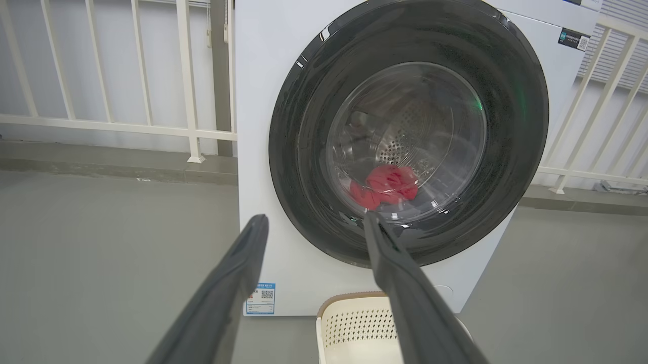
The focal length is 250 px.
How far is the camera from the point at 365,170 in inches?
21.48

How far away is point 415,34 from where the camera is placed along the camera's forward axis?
1.107 ft

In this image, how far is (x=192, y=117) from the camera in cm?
107.9

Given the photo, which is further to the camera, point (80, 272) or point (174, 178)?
point (174, 178)

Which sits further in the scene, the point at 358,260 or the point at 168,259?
the point at 168,259

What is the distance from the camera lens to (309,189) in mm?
423

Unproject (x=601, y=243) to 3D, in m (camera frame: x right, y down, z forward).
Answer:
(1.287, 0.311, 1.081)

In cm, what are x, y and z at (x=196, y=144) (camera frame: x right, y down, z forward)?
(-57.2, -14.5, 112.5)

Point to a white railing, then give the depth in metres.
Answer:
(126, 127), 1.095 metres

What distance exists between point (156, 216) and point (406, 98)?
0.926 metres

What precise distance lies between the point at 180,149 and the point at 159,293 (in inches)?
31.63

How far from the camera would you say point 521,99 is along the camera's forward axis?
0.375 meters

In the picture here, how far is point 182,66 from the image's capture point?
3.232 feet

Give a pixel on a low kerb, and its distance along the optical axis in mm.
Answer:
(112, 169), 1085 mm

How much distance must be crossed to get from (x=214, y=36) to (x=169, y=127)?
1.480ft

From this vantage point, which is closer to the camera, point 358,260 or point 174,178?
point 358,260

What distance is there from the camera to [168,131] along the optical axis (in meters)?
1.117

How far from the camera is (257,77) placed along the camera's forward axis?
359 millimetres

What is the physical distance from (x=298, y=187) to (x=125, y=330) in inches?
19.92
